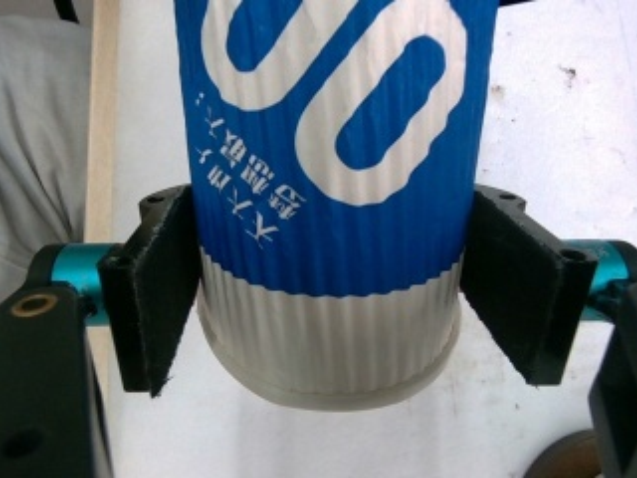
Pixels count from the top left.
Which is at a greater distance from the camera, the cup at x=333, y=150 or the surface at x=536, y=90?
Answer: surface at x=536, y=90
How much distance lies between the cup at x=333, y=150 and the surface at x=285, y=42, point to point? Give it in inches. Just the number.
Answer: 0.7
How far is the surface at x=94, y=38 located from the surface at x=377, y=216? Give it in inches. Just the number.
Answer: 8.6
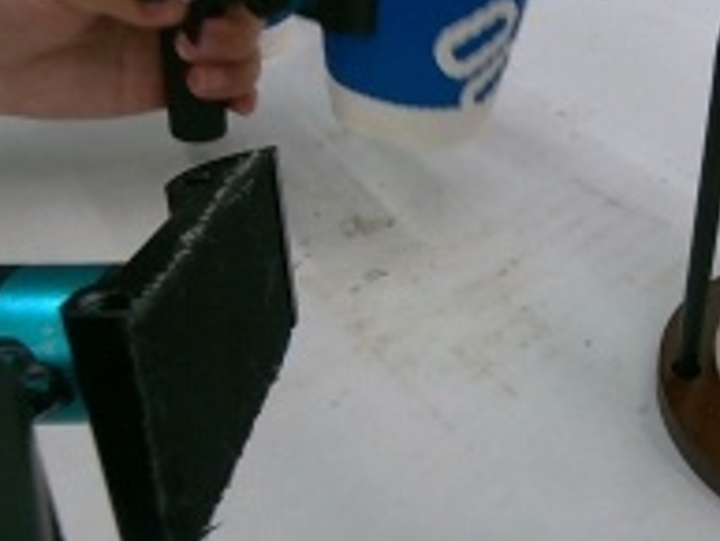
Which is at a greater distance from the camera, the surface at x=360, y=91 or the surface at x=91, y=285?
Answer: surface at x=360, y=91
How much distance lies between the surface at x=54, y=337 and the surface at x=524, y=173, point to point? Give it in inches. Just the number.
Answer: 10.9
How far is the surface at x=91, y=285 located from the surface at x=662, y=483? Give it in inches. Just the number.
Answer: 7.2
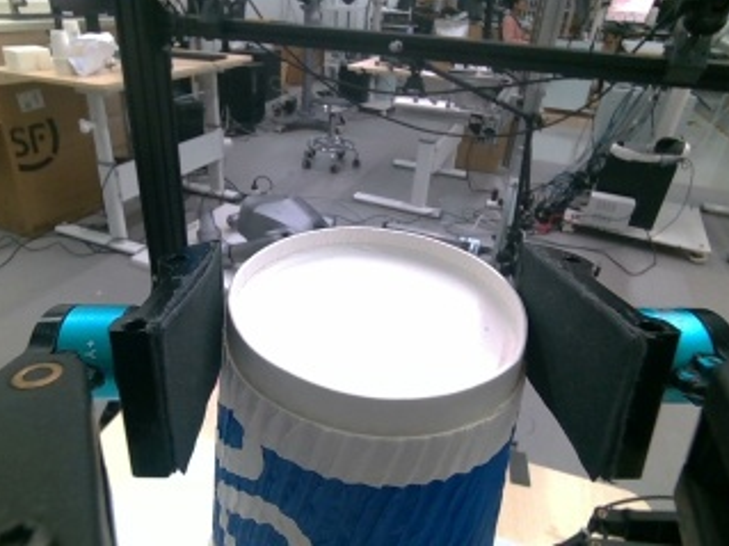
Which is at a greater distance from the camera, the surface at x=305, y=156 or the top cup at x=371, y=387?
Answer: surface at x=305, y=156
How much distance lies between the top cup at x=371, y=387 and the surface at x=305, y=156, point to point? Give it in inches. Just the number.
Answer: 133.0
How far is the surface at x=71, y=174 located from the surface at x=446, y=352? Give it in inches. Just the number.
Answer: 101.4
